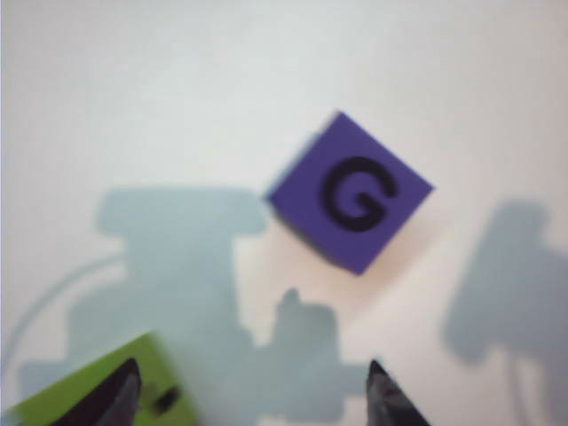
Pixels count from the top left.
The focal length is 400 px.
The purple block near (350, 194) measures 0.045 m across.
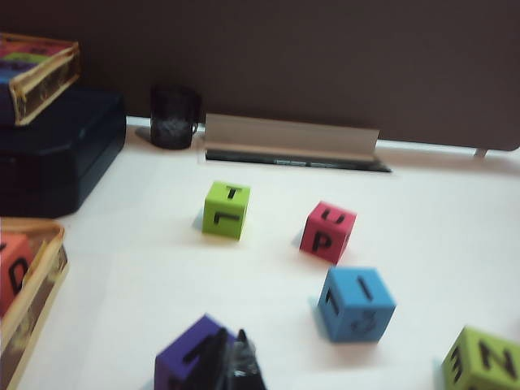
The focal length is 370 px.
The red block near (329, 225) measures 0.054 m across.
